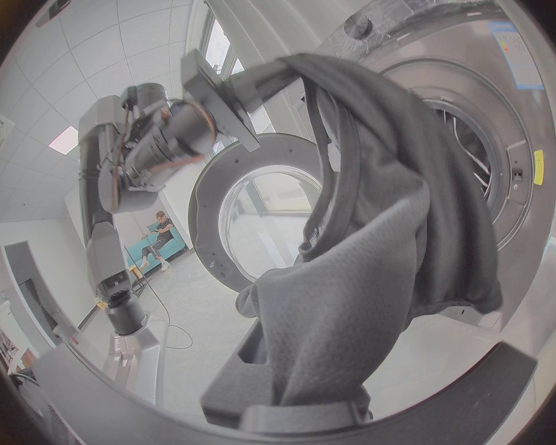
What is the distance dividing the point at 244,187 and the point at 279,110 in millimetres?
928

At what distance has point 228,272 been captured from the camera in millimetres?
401

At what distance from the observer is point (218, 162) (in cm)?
33.9

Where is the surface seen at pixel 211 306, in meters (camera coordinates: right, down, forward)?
(-0.473, 0.598, 1.002)

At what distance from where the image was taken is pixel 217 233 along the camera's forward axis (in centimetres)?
37.7

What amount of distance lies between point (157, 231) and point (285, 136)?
11.946 feet

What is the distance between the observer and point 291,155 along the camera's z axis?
356mm

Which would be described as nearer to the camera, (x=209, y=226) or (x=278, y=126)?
(x=209, y=226)

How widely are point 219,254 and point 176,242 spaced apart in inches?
123.40

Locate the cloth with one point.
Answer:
[381,229]

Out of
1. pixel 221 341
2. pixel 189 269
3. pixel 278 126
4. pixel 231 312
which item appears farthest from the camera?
pixel 189 269

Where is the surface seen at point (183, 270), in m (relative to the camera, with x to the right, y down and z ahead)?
(-1.355, 0.688, 2.042)

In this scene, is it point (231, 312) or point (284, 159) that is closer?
point (284, 159)

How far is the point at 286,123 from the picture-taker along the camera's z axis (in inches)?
39.04

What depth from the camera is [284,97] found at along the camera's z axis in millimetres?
865

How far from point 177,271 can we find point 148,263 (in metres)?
1.154

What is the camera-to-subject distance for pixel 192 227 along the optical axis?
376 mm

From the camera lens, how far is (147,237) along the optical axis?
2.787m
